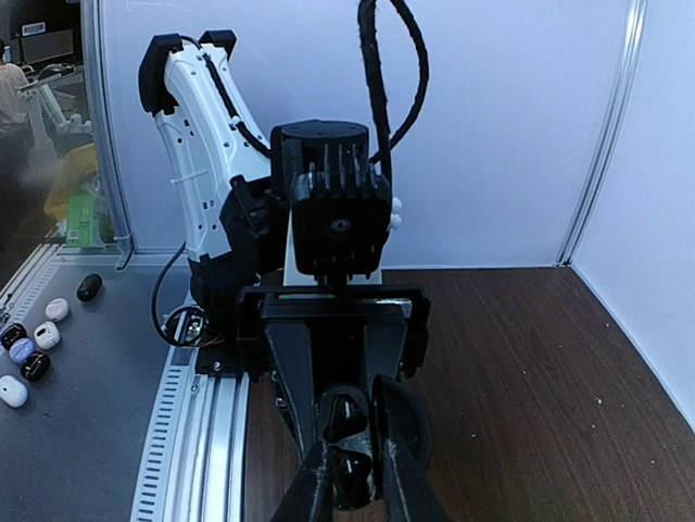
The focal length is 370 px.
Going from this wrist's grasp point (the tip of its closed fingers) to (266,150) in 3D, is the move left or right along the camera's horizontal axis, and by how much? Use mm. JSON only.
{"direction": "left", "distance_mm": 77}

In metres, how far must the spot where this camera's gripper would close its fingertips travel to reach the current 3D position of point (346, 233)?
0.078

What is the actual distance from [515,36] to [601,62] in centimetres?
22.5

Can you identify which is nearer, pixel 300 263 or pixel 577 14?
pixel 300 263

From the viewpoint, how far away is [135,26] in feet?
1.461

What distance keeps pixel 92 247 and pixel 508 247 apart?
3.069ft

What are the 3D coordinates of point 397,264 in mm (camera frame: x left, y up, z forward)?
(-96, -13, 781)

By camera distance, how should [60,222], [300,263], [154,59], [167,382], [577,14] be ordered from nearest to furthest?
[300,263]
[154,59]
[167,382]
[577,14]
[60,222]

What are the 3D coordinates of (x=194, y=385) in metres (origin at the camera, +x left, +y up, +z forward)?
(0.215, -0.172, 0.450)

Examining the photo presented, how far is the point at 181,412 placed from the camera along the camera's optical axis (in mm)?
414

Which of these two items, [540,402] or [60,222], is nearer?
[540,402]

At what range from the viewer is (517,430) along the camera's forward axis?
430 mm

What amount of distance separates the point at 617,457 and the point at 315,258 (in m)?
0.537

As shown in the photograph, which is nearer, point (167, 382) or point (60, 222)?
point (167, 382)

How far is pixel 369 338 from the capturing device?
16.0cm

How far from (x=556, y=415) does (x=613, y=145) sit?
59.5 cm

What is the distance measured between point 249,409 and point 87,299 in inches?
14.94

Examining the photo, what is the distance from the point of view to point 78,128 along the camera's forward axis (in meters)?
0.624

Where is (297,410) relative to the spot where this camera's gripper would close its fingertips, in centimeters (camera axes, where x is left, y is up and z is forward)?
(2.4, -0.5, 4.4)

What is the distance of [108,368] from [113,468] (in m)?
0.165

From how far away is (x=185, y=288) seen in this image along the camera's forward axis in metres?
0.612

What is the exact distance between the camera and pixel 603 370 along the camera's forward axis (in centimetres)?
51.6

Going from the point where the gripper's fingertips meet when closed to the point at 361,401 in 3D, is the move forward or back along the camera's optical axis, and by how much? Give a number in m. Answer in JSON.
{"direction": "forward", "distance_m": 0.036}

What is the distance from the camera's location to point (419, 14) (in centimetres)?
50.5

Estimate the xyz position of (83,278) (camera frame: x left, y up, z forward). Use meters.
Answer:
(0.535, -0.040, 0.595)

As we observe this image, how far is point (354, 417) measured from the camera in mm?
121

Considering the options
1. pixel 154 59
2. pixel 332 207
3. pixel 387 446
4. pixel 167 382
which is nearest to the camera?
pixel 387 446
